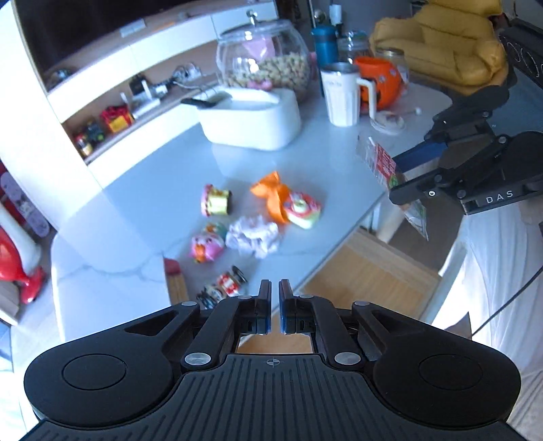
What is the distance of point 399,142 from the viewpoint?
0.46 meters

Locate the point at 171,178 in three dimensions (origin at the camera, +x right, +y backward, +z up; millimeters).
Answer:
(-200, -469, 94)

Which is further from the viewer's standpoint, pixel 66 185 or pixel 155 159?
pixel 66 185

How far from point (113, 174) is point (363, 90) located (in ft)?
4.57

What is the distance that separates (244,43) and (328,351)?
1.735ft

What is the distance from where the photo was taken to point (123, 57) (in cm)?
98.5

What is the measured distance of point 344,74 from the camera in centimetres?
43.2

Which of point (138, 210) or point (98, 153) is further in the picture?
point (98, 153)

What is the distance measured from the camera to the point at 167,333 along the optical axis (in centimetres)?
7.1

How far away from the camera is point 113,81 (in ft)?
3.39

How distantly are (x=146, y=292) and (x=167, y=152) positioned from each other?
353 mm

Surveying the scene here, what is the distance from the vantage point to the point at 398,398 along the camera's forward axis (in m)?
0.04

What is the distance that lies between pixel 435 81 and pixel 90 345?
1.21 metres

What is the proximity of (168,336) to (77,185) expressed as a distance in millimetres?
1574

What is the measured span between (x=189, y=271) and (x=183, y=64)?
66.04 inches

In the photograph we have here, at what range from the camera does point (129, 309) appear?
0.31 m

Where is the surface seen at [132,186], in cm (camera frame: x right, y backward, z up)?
(-30.4, -48.9, 8.7)

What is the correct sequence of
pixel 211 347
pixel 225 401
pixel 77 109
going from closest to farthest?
pixel 225 401 → pixel 211 347 → pixel 77 109

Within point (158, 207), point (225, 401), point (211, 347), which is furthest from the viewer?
point (158, 207)

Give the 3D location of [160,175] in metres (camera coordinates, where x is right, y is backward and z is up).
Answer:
(-0.234, -0.485, 0.105)

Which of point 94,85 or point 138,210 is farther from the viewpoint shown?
point 94,85

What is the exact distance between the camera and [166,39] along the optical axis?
108.5cm

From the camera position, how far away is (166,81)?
1.41 metres
